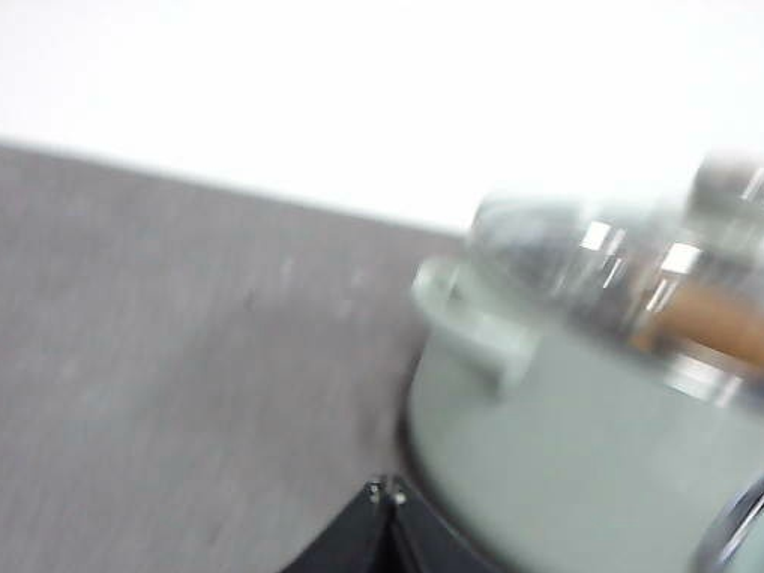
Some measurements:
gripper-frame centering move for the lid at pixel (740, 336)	right: 22 centimeters, down: 6 centimeters
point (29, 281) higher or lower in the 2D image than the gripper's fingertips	higher
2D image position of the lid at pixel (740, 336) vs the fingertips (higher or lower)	higher
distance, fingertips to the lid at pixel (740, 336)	37 centimeters
